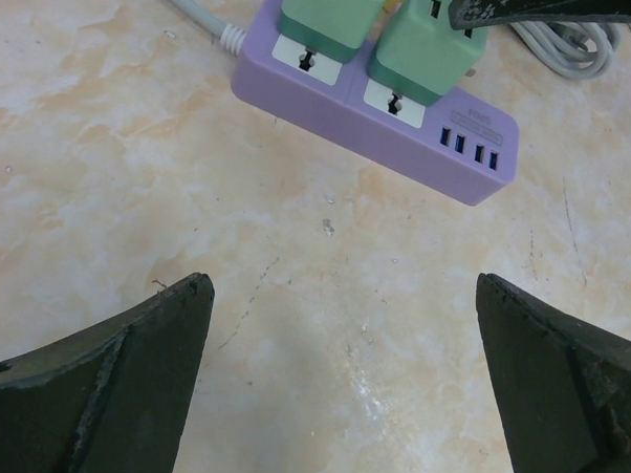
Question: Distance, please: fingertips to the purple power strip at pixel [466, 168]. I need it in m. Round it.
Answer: 0.12 m

